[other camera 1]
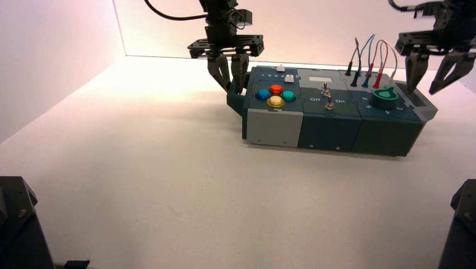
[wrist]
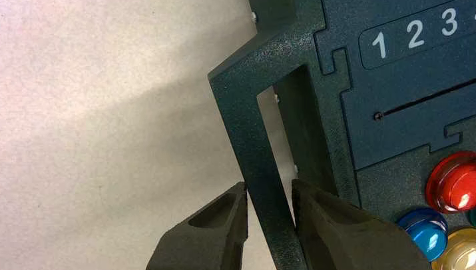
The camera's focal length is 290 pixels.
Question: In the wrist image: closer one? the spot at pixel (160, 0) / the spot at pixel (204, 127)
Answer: the spot at pixel (160, 0)

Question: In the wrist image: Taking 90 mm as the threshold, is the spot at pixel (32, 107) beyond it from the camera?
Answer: yes

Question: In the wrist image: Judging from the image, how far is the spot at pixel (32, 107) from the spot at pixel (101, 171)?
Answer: 57 mm

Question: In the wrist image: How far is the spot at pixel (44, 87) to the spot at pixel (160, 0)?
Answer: 89 mm

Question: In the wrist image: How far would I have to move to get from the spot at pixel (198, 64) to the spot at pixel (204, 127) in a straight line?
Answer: 42 mm

